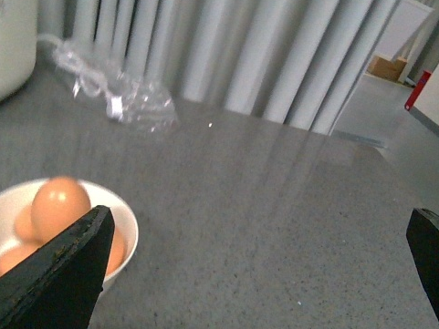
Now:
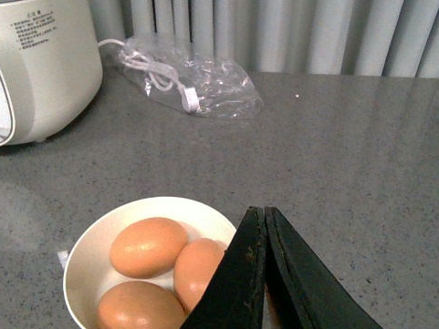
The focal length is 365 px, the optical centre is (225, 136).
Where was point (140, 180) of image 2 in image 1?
[53, 168]
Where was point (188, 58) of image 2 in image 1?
[119, 71]
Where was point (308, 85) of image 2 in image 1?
[221, 118]
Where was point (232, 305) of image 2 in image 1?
on the gripper
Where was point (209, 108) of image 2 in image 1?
[130, 119]
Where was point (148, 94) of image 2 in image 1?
[75, 95]
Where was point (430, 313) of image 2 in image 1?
[275, 303]
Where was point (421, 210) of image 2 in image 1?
[287, 231]
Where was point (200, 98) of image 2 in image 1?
[124, 109]
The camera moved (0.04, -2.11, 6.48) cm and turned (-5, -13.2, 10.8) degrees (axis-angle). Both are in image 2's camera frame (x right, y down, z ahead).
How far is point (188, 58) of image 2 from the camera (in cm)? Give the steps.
Match in image 1: (119, 71)
Lens distortion: small
With the camera's turn undone = (119, 71) rotated by (5, 13.2, -10.8) degrees = (192, 54)
Parallax in x = 192 - 188 = 4 px, too small to triangulate
Depth by eye ≈ 55.1 cm
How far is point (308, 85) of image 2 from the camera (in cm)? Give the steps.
Match in image 1: (221, 118)
Lens distortion: small
With the camera's turn undone = (221, 118) rotated by (5, 13.2, -10.8) degrees = (300, 78)
Parallax in x = 300 - 308 = -8 px, too small to triangulate
Depth by eye ≈ 59.0 cm
